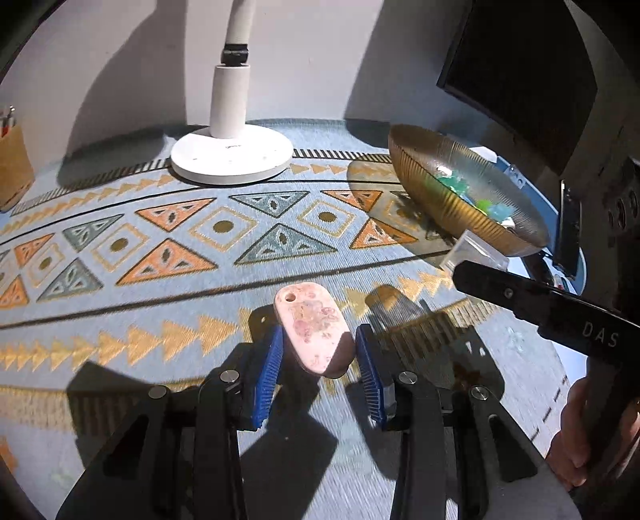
depth reading for pixel x=339, y=423: 123 mm
distance pixel x=450, y=140 to pixel x=455, y=93: 91 mm
depth excess of pixel x=450, y=140 over pixel x=193, y=221: 149 mm
pixel x=131, y=227 camera depth: 176 mm
pixel x=169, y=92 depth value: 242 mm
pixel x=339, y=423 → pixel x=169, y=92 length: 431 mm
pixel x=455, y=93 depth (from camera): 278 mm
distance from camera to pixel x=273, y=62: 266 mm
